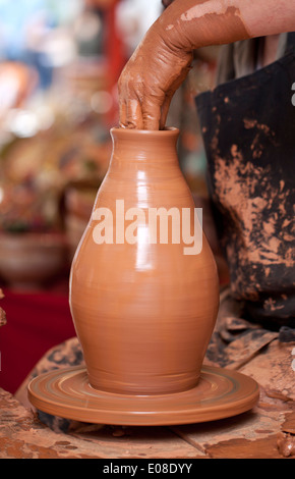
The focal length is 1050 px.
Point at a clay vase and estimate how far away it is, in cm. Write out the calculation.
Position in the image: (142, 275)
Endpoints: (138, 130), (144, 393)
Size in pixels = sqrt((144 - 138)^2 + (393 - 130)^2) = 263 px
Actual size: about 31.2 cm
Distance from the camera = focal length * actual size / size in pixels = 1050 * 31.2 / 263 = 124.6 cm
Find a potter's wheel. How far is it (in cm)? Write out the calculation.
Position in the image: (142, 407)
Endpoints: (28, 396), (256, 401)
Size in pixels = sqrt((256 - 28)^2 + (401 - 396)^2) = 228 px
Actual size: about 26.7 cm
Distance from the camera = focal length * actual size / size in pixels = 1050 * 26.7 / 228 = 123.0 cm
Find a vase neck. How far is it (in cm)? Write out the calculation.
Position in the image: (144, 146)
Endpoints: (113, 146), (175, 147)
Size in pixels = sqrt((175 - 113)^2 + (147 - 146)^2) = 62 px
Actual size: about 7.5 cm
Distance from the camera = focal length * actual size / size in pixels = 1050 * 7.5 / 62 = 127.0 cm
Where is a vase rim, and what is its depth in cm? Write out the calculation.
Position in the image: (145, 131)
Endpoints: (110, 130), (178, 131)
Size in pixels = sqrt((178 - 110)^2 + (131 - 130)^2) = 68 px
Actual size: about 8.3 cm
Distance from the camera = focal length * actual size / size in pixels = 1050 * 8.3 / 68 = 128.2 cm
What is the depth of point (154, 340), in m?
1.23
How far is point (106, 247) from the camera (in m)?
1.24
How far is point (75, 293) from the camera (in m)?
1.26
